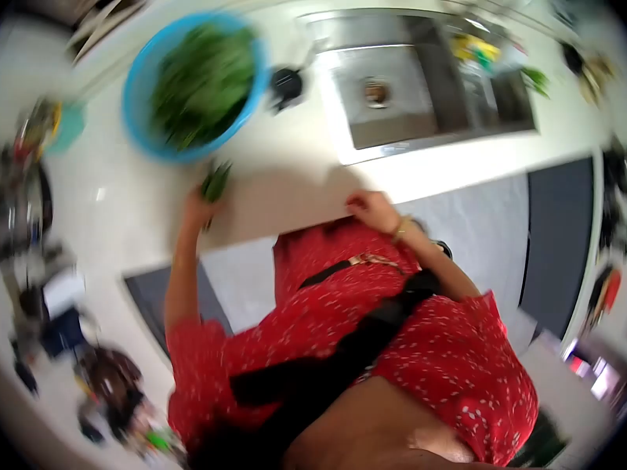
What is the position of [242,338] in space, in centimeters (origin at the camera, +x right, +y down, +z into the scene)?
(-7.7, 11.4, 23.9)

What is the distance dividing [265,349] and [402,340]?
0.131m

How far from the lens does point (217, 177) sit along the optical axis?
1.504ft

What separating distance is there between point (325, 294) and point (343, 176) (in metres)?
0.333

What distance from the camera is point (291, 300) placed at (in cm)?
26.0

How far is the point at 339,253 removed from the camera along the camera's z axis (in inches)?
19.02

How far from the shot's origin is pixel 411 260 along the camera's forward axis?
1.195ft

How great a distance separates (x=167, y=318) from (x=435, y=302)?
0.392 meters

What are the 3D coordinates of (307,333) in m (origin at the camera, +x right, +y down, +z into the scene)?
(-0.005, 0.098, 0.226)

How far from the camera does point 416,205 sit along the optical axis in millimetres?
1381

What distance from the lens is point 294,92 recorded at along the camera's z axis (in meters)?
0.422

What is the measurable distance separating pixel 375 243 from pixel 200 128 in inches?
17.54

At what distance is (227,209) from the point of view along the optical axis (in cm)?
52.5

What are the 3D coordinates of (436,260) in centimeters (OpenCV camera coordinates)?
(20.1, 4.3, 35.8)

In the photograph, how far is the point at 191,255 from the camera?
1.332 ft

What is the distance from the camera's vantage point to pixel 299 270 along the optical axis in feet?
1.566
